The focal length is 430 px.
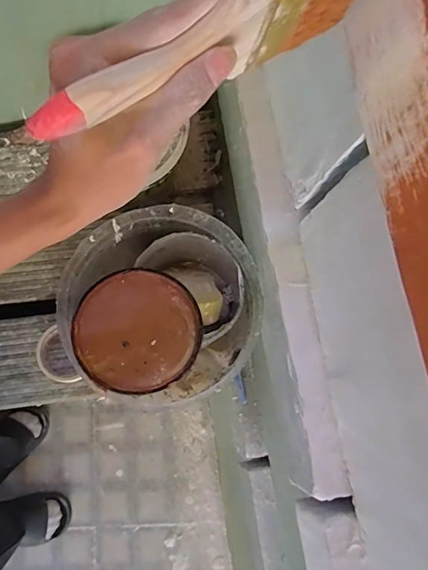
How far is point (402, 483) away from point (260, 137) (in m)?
0.351

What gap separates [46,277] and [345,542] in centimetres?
53.6

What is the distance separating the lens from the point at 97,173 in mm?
223

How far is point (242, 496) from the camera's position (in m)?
1.107

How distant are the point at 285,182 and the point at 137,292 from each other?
212 mm

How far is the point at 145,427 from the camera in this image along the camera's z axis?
1.128 m

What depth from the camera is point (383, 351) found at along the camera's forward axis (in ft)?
1.170

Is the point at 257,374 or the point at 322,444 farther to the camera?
the point at 257,374

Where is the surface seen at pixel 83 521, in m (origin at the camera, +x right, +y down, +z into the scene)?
(-0.350, 0.609, 1.050)

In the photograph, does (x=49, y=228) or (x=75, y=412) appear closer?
(x=49, y=228)

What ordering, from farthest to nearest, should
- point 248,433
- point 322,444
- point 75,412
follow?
1. point 75,412
2. point 248,433
3. point 322,444

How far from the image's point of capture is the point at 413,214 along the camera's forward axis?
23.8 centimetres

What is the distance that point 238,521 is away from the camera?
1099mm

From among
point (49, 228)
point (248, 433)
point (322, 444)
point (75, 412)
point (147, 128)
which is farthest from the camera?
point (75, 412)

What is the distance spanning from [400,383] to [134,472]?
0.945 meters

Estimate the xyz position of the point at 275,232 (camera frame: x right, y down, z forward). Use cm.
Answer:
(5.5, -5.5, 47.1)

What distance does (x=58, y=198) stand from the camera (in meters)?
0.240

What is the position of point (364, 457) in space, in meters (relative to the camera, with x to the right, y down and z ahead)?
(0.120, 0.148, 0.391)

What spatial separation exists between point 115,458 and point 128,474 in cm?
5.3

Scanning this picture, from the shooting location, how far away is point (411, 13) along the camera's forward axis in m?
0.221

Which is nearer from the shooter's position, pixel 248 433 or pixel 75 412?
pixel 248 433

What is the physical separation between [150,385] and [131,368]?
0.029 m

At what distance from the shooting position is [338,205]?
383 mm
